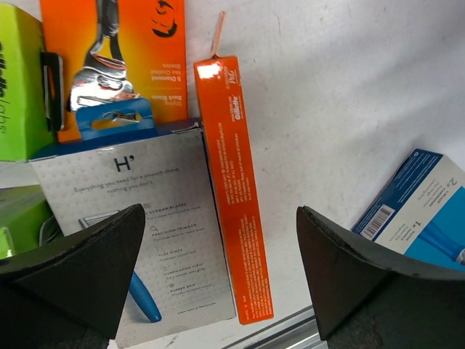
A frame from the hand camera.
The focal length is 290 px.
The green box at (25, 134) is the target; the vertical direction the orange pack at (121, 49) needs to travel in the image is down.
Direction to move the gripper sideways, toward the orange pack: left.
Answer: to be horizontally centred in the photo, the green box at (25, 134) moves right.
